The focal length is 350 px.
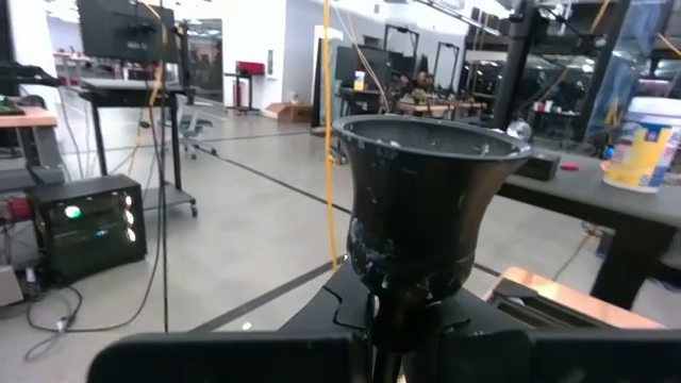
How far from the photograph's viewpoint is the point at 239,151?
4728 millimetres

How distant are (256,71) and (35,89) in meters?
4.511

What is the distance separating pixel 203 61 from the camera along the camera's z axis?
5.841 metres

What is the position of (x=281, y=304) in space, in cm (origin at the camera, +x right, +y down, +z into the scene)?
(-32.9, 58.5, 183.7)

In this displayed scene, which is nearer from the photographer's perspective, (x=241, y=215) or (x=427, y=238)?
(x=427, y=238)

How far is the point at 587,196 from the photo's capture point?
2.537 feet

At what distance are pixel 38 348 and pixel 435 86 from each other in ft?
17.650

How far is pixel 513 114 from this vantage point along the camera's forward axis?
92.3 cm

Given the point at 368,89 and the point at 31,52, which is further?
the point at 368,89

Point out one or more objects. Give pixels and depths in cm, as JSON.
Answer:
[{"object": "dark cup", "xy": [427, 202], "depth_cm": 6.4}]

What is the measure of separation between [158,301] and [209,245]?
617mm

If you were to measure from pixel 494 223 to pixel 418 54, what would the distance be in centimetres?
336.6

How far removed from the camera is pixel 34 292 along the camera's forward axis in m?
1.673

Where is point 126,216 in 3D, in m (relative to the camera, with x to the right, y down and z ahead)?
(-1.255, 0.123, 1.976)

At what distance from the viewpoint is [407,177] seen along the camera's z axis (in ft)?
0.205

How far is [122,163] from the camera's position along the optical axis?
2.822 meters

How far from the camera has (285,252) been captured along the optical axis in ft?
7.707

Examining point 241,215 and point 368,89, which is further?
point 368,89
